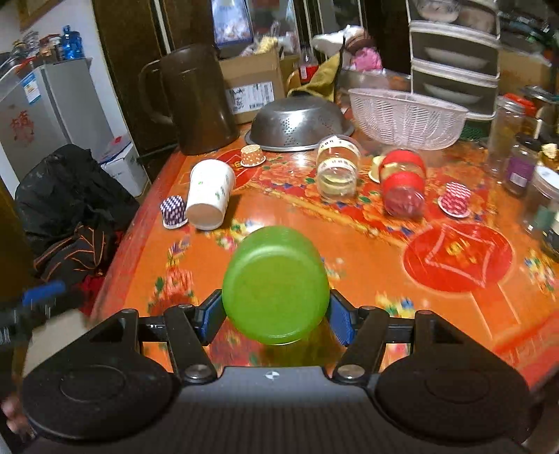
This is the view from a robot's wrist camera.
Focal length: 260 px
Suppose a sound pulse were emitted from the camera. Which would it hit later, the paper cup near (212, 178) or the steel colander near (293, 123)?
the steel colander
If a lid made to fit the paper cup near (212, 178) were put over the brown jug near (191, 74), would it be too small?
yes
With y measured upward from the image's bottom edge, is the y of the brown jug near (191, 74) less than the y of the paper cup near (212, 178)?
no
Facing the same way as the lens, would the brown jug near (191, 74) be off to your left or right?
left
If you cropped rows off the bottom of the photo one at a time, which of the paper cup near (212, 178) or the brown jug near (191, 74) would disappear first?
the paper cup
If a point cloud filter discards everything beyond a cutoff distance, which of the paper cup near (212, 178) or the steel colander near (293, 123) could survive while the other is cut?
the paper cup
